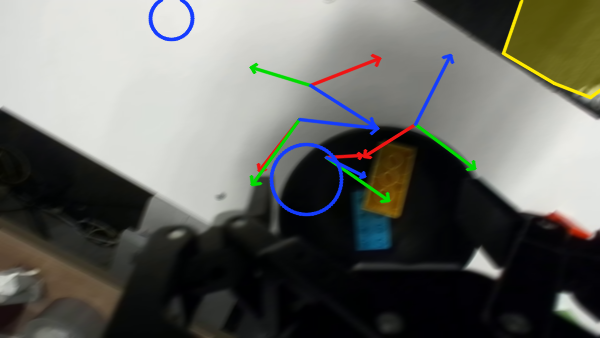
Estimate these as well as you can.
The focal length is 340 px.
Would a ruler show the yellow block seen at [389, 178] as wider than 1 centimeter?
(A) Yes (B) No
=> A
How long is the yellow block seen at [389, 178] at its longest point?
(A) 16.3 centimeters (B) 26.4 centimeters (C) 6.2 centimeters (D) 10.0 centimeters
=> C
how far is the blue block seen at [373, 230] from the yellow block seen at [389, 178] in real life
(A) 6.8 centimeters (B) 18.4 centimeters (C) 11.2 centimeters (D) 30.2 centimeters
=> A
